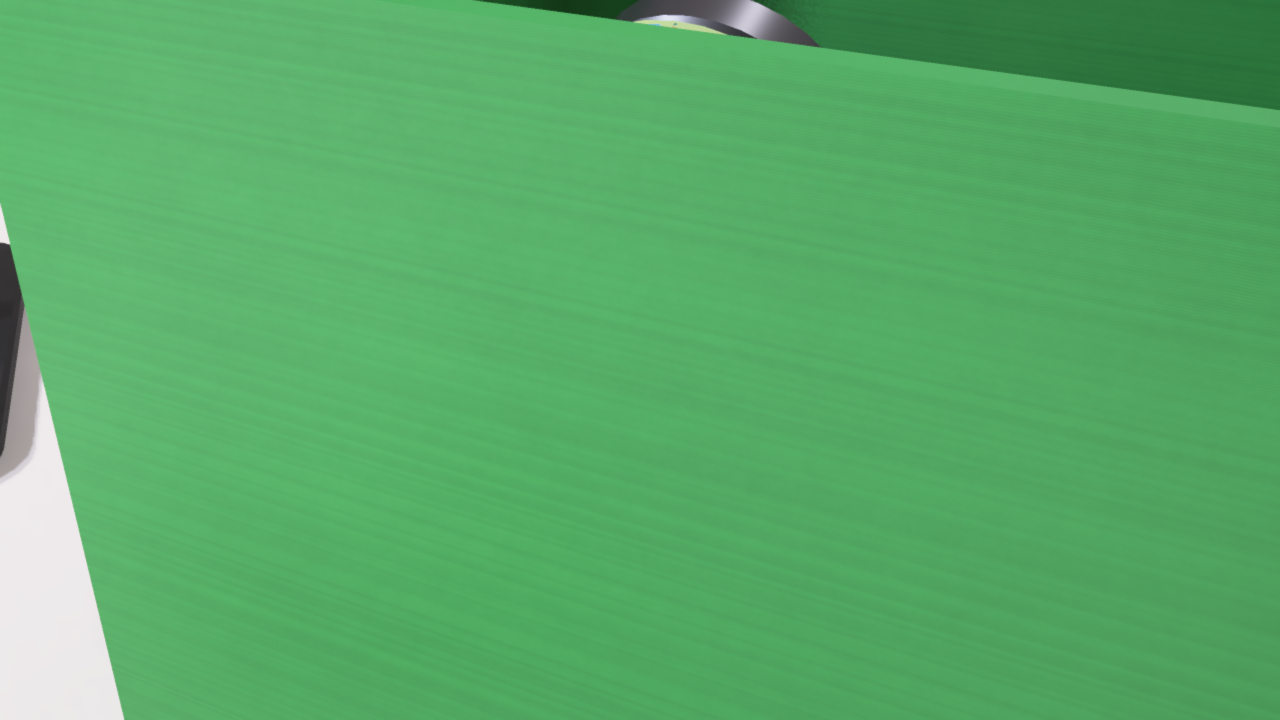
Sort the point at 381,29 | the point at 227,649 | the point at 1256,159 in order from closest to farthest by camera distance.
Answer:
1. the point at 1256,159
2. the point at 381,29
3. the point at 227,649

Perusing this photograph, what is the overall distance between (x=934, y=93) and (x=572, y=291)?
0.056 meters

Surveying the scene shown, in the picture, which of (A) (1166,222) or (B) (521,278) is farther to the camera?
(B) (521,278)

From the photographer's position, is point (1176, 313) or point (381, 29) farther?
point (381, 29)

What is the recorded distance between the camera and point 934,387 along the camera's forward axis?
14.7 cm

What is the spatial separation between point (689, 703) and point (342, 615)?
0.219 feet

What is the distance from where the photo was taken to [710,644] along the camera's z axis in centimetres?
18.1

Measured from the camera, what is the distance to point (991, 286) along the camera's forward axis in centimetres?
13.9

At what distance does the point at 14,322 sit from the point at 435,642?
0.402 meters

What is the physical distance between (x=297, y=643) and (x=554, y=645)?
0.058 m

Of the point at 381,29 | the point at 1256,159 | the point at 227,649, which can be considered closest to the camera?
the point at 1256,159

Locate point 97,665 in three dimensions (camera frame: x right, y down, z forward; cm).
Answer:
(-16.0, 9.0, 35.7)

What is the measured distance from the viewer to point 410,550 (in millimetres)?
200

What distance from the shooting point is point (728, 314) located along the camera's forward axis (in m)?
0.155

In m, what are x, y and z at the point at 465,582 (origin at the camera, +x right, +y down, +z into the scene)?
(-0.029, 0.036, 0.198)

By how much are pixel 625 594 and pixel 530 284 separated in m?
0.051

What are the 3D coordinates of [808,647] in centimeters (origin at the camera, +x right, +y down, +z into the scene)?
(2.4, 4.1, 17.4)

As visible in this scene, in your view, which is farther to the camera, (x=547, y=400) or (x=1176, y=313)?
(x=547, y=400)

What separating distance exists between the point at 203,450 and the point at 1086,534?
146 mm

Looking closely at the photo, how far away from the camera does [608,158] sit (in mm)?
153

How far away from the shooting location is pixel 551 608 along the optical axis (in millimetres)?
192

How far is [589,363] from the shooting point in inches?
6.61

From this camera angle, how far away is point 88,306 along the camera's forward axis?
0.681ft
